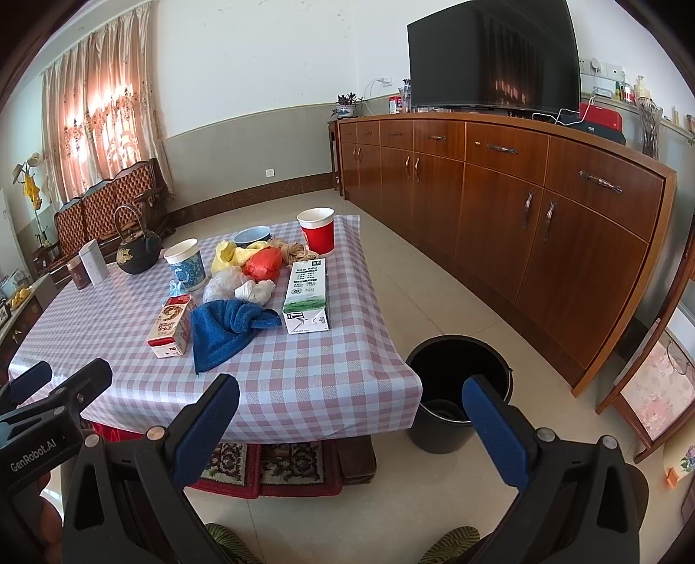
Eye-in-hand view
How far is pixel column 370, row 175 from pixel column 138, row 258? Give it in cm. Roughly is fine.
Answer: Approximately 161 centimeters.
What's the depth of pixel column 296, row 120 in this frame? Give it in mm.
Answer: Estimated at 2267 millimeters.
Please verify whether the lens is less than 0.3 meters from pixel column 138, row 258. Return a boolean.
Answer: false
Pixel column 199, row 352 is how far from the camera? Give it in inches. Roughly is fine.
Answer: Its depth is about 12 inches.
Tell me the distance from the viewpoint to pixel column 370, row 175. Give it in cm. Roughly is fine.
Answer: 175 centimeters.
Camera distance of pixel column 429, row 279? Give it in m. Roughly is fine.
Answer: Somewhere near 1.26 meters.
